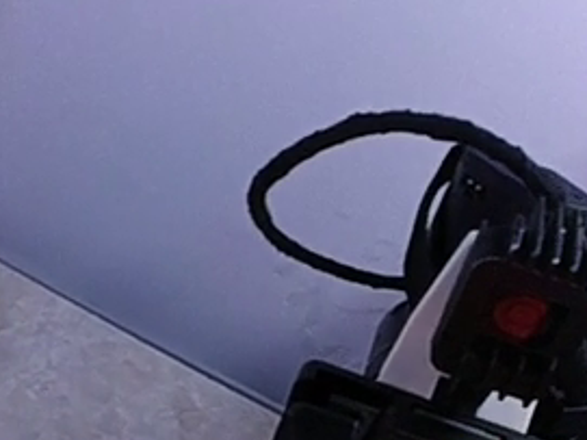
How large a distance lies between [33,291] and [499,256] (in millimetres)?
665

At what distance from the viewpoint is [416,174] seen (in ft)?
2.353

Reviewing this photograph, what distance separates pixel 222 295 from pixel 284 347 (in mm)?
86

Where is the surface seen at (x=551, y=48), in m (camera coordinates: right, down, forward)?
(0.227, -0.157, 0.649)

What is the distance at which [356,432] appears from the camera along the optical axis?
0.205 m

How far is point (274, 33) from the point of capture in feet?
2.375

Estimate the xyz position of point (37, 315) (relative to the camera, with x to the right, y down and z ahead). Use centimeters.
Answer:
(-25.3, 9.0, 72.6)

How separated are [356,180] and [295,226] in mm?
78

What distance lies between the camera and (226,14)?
73.4 centimetres

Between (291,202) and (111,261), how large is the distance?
0.736ft

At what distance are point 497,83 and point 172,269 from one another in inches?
15.29

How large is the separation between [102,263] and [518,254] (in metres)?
0.721

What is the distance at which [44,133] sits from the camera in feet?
2.717

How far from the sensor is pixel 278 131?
0.746 m

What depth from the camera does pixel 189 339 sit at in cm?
83.3

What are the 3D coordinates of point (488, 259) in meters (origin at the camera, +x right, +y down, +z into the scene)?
(0.046, 0.009, 0.177)

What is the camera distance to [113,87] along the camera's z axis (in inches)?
31.03

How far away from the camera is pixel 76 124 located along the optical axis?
2.664 ft
